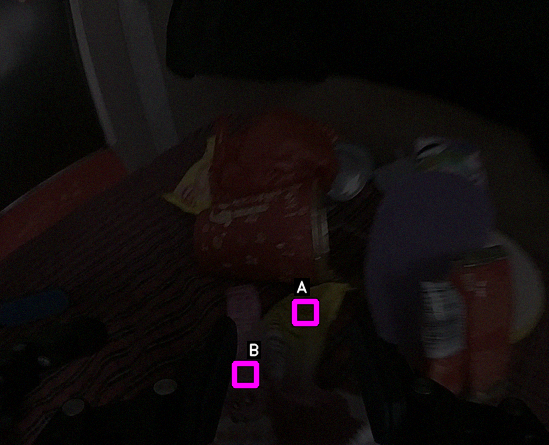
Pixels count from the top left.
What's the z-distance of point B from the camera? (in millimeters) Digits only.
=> 150
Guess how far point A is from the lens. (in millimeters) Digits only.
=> 155
